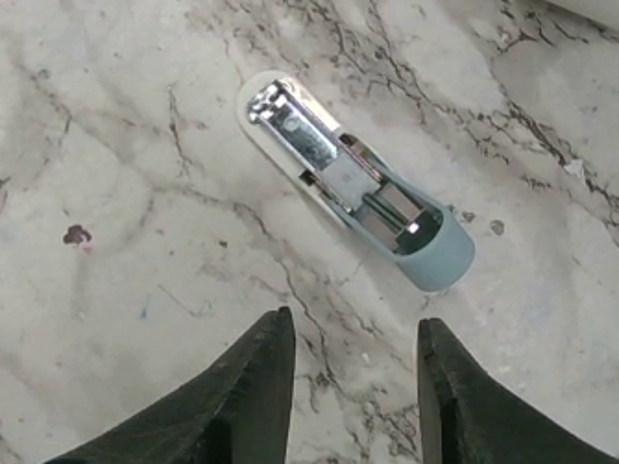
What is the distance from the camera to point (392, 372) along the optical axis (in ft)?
0.879

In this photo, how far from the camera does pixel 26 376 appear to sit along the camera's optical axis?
27.3 centimetres

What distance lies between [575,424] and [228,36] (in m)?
0.196

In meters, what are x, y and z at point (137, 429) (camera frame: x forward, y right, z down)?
(0.091, -0.021, 0.024)

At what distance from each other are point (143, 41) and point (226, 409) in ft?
0.684

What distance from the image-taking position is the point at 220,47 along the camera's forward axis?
0.275 m

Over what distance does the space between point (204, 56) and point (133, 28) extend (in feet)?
0.091

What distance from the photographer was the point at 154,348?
10.70 inches

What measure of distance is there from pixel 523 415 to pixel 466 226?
18.2cm

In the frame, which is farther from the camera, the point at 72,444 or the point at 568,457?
the point at 72,444

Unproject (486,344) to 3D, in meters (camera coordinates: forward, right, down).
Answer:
(0.267, 0.067, 0.042)

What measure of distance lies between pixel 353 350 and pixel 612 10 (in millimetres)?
154

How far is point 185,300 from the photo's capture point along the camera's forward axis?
0.892 feet

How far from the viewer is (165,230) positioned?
0.896ft

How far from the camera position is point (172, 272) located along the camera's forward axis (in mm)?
272

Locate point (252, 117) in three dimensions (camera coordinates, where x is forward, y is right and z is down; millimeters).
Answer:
(269, -20, -42)

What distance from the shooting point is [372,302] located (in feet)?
0.883

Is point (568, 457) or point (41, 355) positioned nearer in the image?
point (568, 457)

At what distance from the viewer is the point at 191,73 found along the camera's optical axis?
0.275 metres
